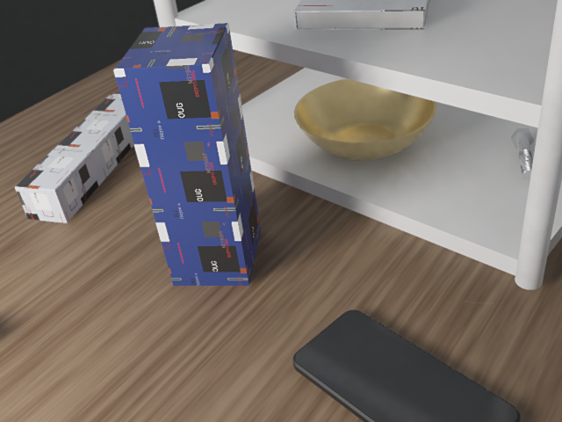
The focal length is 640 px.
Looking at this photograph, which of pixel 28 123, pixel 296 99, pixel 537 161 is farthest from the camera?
pixel 28 123

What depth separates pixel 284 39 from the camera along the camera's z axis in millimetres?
578

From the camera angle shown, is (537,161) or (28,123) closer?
(537,161)

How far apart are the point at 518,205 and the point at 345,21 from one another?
0.742 ft

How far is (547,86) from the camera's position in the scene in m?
0.417

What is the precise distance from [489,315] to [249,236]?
206 mm

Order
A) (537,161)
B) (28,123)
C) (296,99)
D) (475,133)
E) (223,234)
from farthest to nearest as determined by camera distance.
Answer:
(28,123) > (296,99) > (475,133) > (223,234) > (537,161)

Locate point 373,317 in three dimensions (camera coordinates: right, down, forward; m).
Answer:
(0.073, 0.084, 0.507)

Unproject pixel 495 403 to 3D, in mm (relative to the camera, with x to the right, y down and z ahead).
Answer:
(142, 127, 424)

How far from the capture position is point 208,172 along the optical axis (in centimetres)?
48.4

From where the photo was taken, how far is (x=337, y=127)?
2.325 ft

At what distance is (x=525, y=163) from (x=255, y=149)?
276mm

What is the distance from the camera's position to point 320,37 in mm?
573

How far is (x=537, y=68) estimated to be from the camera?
1.579 ft

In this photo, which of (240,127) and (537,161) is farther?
(240,127)

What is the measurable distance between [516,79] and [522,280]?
6.22 inches

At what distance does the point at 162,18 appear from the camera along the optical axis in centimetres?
64.9

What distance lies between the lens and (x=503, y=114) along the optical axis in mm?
459

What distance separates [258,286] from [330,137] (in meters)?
0.216

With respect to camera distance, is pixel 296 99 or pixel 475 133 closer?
pixel 475 133

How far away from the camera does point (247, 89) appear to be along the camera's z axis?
2.826 feet

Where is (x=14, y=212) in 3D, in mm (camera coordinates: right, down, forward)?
(-282, 1, 681)

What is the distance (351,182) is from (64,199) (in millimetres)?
288
